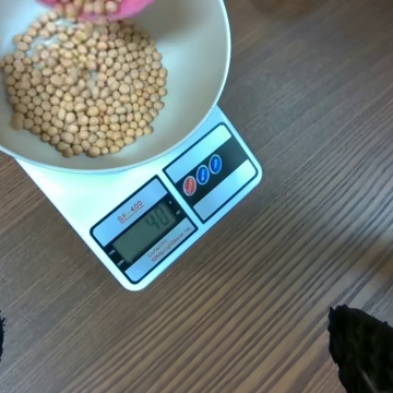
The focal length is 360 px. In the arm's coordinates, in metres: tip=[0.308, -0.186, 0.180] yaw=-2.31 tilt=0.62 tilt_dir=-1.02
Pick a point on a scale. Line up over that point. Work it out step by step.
Scale: pixel (151, 236)
Spot straight below the gripper: (127, 274)
Gap right in the picture ~ 0.018 m
Gap up in the picture ~ 0.028 m
Picture right, in the arm's axes = (cos(yaw), sin(yaw)) = (cos(-2.31), sin(-2.31)) = (-0.674, -0.739)
Picture up, in the arm's axes = (-sin(yaw), cos(yaw)) = (0.739, -0.674)
Move = gap right * picture right + gap up * picture up = 0.018 * (-0.674, -0.739) + 0.028 * (0.739, -0.674) = (0.009, -0.032) m
Target = tip + move = (0.308, -0.186) + (0.009, -0.032) = (0.317, -0.218) m
Length of the move = sqrt(0.009**2 + (-0.032)**2) = 0.033 m
Lined up already (within 0.02 m)? 0.033 >= 0.02, so no
